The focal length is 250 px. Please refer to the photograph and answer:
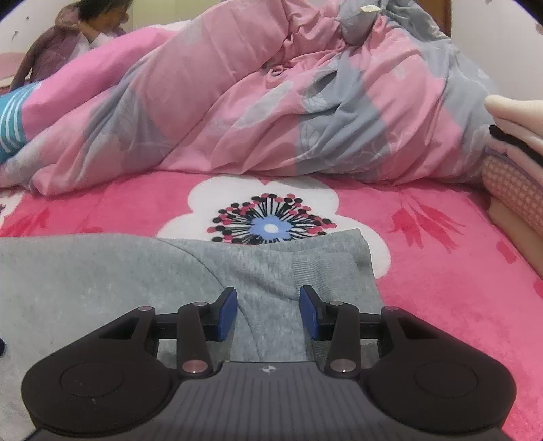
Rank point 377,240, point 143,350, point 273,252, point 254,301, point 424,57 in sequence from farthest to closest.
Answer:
point 424,57, point 377,240, point 273,252, point 254,301, point 143,350

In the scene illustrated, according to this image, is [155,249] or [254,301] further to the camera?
[155,249]

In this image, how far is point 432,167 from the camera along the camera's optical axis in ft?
1.122

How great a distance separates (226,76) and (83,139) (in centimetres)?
24.8

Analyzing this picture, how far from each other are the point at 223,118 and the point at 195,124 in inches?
2.05

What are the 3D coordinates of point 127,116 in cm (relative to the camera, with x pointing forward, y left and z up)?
(30.3, 20.9, 17.2)

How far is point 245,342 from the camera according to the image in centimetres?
13.2

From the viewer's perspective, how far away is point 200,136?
0.362m

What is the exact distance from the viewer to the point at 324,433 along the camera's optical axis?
38 millimetres

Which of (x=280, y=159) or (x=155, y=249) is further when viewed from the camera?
(x=280, y=159)

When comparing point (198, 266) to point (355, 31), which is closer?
point (198, 266)

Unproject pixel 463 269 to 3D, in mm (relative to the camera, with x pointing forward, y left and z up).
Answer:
(222, -218, -41)

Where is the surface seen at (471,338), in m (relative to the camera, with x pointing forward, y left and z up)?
(0.151, -0.173, -0.090)

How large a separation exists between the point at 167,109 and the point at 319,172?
253 millimetres

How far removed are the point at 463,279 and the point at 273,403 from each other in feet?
0.861

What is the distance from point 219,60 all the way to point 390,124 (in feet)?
0.907

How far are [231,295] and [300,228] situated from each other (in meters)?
0.167

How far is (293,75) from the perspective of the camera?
1.122 ft

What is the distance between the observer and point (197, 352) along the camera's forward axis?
2.56 inches

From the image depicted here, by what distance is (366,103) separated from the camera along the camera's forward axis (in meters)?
0.303

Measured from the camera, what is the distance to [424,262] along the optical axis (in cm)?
23.3

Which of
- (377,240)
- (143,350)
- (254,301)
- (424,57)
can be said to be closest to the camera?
(143,350)

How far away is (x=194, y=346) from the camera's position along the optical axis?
6.8cm
